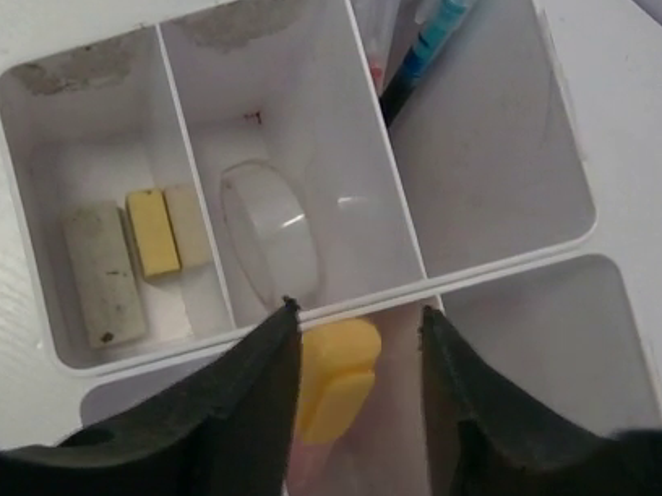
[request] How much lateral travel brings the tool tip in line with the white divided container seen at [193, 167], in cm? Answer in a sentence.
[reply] The horizontal offset in the image from the tool tip to the white divided container seen at [193, 167] is 4.8 cm left.
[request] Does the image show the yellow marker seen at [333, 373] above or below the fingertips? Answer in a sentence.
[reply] The yellow marker seen at [333, 373] appears below the fingertips in the image.
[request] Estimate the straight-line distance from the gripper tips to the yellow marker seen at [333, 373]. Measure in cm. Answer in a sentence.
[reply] The yellow marker seen at [333, 373] is located 3.2 cm from the end effector's fingertips.
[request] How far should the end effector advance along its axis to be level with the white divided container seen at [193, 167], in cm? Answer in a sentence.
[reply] The approach-axis offset between the TCP and the white divided container seen at [193, 167] is 5.0 cm.
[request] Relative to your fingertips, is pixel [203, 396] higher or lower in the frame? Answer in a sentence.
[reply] In the frame, pixel [203, 396] appears lower than the fingertips.
